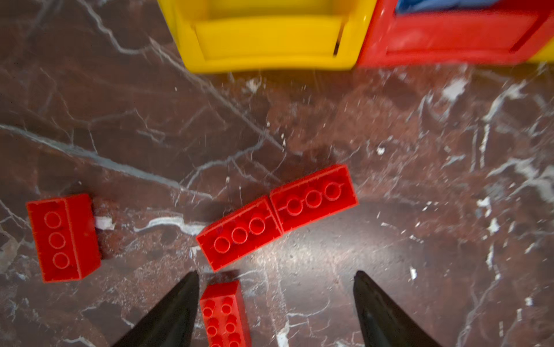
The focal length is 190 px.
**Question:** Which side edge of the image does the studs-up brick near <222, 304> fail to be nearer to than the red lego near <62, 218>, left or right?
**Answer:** left

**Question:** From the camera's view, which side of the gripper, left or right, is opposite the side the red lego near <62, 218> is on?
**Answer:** right

